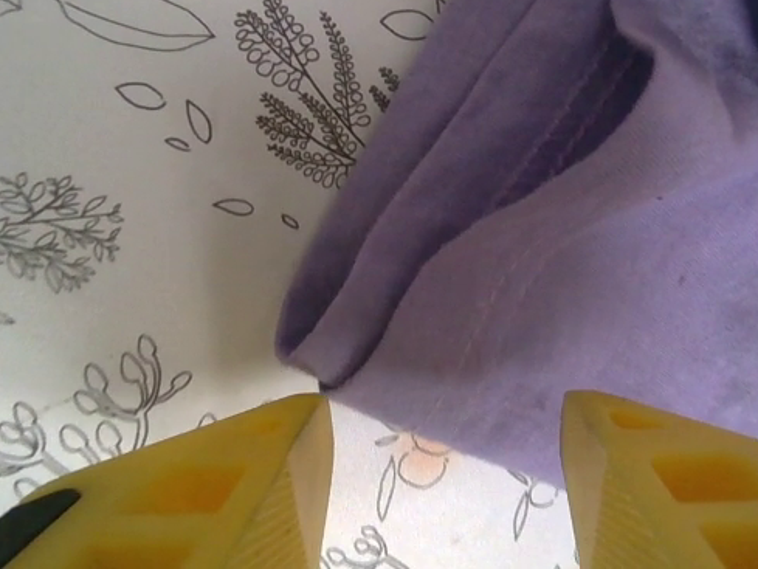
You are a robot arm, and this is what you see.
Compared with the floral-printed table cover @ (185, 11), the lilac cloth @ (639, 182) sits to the right in the photo.
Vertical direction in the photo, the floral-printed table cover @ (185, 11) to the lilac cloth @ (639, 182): down.
